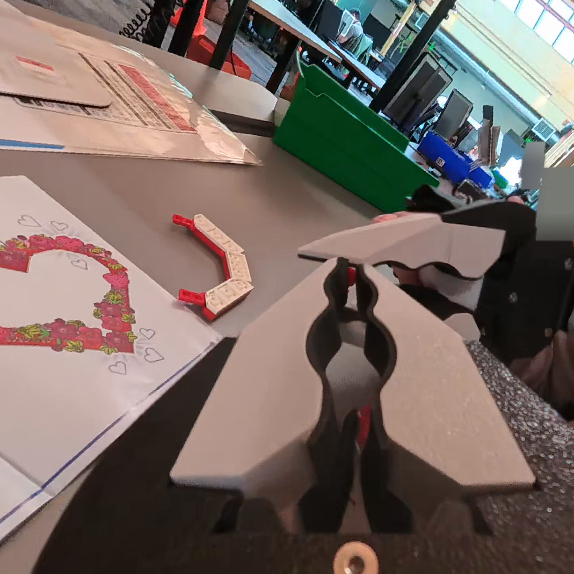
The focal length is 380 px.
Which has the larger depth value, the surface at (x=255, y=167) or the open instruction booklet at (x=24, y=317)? It would be the surface at (x=255, y=167).
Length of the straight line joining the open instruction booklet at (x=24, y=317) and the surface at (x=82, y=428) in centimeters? Just about 6.3 centimeters.
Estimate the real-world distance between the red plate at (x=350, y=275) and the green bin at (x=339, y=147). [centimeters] 51.5 centimeters or so.
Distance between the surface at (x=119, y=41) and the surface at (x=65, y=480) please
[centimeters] Best guess: 55.8 centimeters.
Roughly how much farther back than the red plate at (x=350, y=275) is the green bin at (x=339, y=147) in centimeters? 46.3 centimeters farther.
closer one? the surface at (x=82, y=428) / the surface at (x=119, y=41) The surface at (x=82, y=428) sits closer.
